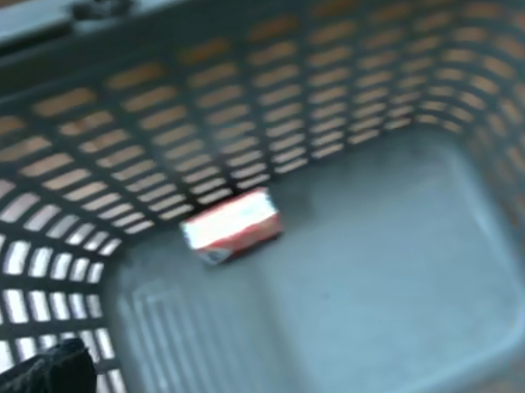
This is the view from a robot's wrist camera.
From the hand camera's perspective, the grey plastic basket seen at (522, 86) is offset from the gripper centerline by 0.5 centimeters up.
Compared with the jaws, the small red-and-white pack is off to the left.
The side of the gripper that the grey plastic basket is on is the right.
